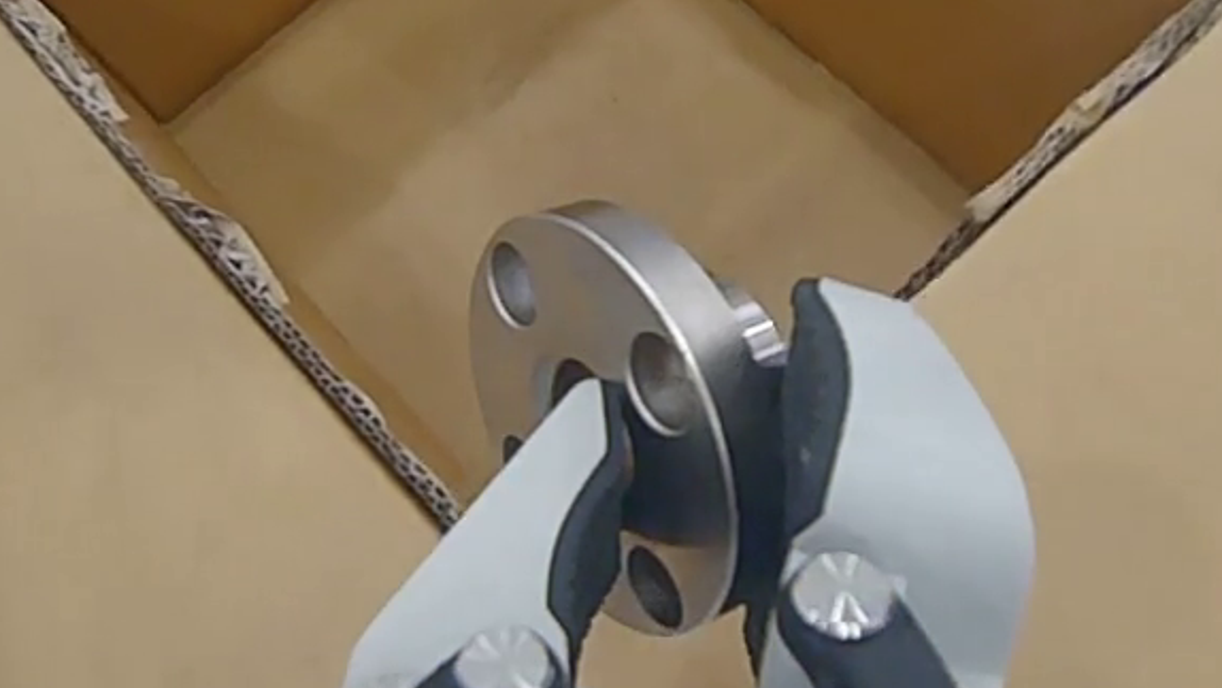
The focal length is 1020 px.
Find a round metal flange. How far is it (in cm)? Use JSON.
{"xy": [590, 288], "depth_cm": 13.2}
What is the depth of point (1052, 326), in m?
0.230
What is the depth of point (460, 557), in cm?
10.3
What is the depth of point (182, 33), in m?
0.408
